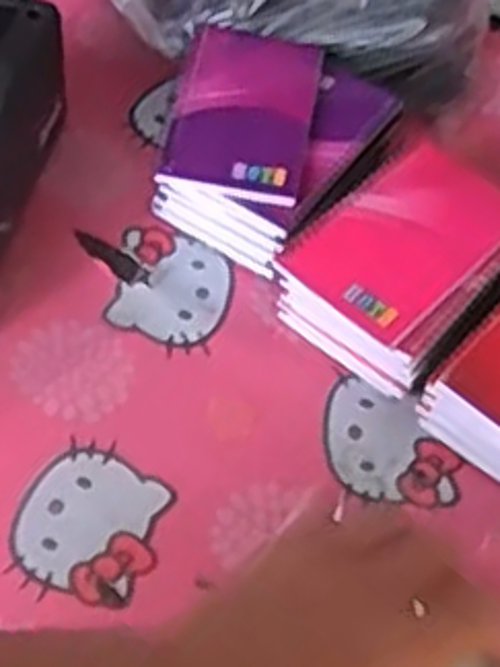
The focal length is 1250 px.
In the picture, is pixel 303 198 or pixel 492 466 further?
pixel 303 198

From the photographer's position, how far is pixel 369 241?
26.69 inches

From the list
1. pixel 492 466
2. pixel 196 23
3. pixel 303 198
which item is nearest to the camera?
pixel 492 466

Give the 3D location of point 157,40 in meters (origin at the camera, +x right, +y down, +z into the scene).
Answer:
(-0.059, -0.188, 0.794)

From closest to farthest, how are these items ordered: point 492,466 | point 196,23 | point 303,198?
point 492,466
point 303,198
point 196,23

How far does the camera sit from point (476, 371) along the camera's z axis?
64.7 centimetres

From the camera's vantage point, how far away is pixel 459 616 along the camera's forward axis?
407 millimetres

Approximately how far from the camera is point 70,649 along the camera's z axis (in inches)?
14.84

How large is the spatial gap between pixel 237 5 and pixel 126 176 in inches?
5.02

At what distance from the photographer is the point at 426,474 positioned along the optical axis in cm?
66.7

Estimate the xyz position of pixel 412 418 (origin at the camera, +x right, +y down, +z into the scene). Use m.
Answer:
(0.088, 0.047, 0.685)

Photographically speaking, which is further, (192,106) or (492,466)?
(192,106)

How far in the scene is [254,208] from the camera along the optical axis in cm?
71.1

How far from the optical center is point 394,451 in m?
0.670

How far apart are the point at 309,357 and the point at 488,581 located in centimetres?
15.9

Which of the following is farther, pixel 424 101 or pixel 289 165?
pixel 424 101

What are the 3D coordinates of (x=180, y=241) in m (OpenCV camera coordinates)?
(-0.042, -0.055, 0.750)

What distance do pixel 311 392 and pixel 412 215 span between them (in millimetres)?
112

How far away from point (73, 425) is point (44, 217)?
0.146m

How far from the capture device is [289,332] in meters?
0.716

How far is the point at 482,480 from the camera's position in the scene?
26.34 inches

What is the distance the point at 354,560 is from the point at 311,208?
34.1cm

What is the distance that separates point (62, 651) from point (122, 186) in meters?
0.441
